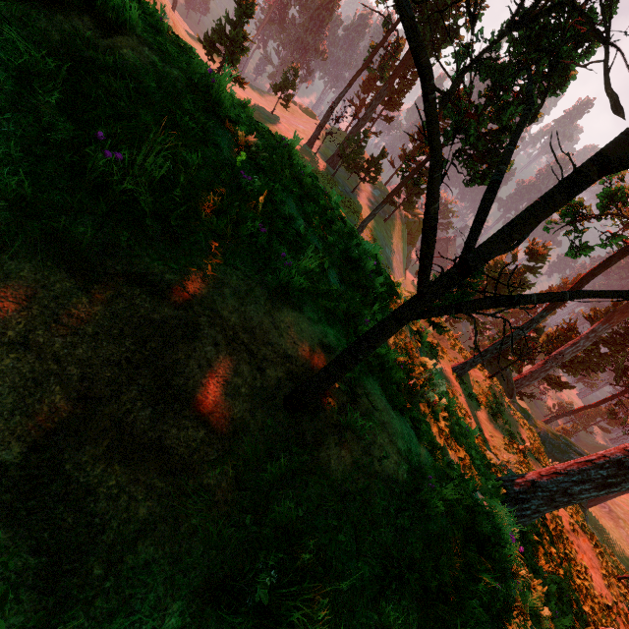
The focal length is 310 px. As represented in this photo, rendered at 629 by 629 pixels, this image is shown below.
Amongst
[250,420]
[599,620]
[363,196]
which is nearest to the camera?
[250,420]

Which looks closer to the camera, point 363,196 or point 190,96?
point 190,96

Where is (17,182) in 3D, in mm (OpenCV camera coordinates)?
(-1959, -871, 2072)

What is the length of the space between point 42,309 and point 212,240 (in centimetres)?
135

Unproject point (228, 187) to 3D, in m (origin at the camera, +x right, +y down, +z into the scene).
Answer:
(-0.91, -1.35, 3.33)

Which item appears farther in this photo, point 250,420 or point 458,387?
point 458,387

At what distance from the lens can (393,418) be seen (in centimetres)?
349

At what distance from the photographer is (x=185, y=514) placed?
175cm

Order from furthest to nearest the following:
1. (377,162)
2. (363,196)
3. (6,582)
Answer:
(363,196) > (377,162) > (6,582)

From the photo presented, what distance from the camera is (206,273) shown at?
2736 mm

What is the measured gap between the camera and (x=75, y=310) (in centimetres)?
193

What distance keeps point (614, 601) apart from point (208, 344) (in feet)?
63.9

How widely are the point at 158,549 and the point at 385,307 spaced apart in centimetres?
597

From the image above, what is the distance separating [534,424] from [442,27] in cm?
3864

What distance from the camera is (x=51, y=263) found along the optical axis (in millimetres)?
1980

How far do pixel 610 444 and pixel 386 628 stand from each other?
97.6 meters

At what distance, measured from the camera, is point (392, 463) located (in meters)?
3.00

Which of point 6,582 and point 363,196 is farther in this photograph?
point 363,196

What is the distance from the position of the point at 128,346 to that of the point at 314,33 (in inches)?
3864

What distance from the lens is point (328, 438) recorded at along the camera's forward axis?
270 cm

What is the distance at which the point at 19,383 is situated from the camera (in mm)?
1569

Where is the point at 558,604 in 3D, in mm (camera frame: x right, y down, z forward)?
(6479, 7705, 8344)

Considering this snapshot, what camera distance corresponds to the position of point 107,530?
1.50 meters
